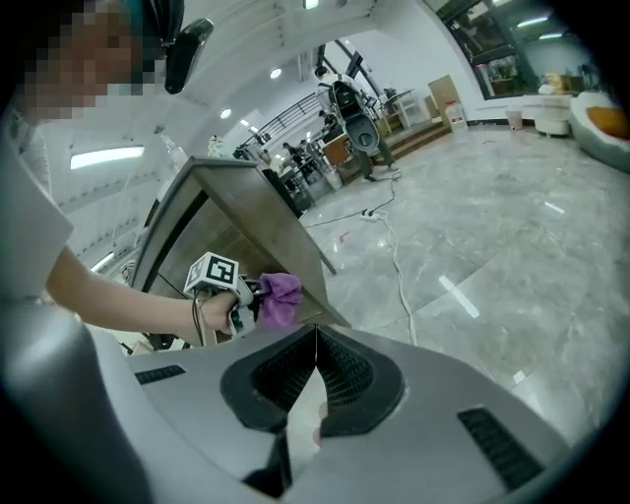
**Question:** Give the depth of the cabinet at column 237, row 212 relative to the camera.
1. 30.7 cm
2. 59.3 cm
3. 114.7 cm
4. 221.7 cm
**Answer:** 1

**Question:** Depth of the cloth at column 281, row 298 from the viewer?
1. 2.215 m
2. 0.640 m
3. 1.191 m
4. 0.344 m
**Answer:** 4

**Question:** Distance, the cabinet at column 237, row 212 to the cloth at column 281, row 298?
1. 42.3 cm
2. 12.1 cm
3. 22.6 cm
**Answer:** 3

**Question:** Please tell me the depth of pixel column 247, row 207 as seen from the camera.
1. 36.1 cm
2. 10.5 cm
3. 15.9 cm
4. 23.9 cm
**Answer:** 1

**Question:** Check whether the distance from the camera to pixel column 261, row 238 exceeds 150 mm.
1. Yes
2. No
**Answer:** 1

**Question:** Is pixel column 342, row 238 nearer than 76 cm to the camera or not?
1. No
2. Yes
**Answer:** 1

